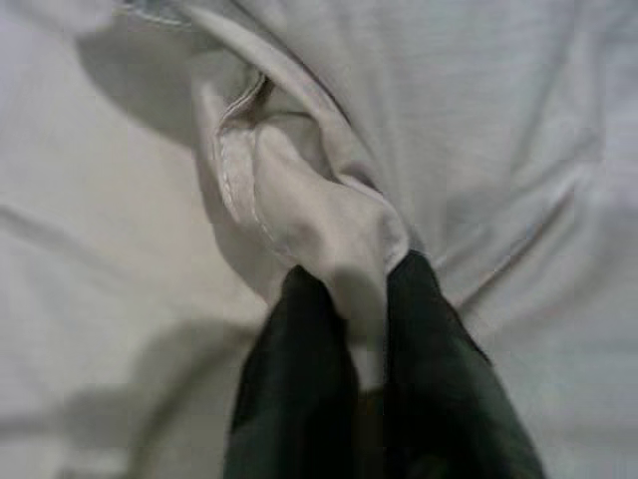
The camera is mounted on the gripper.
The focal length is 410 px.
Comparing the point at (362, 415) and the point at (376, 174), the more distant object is the point at (376, 174).
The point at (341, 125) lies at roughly 86 mm from the camera.
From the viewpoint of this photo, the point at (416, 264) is 70 mm away.
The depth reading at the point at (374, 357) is 68 mm.
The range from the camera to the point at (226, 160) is 97 mm.
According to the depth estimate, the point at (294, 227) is 73 mm from the camera.
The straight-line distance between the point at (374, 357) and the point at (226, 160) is 58 mm.
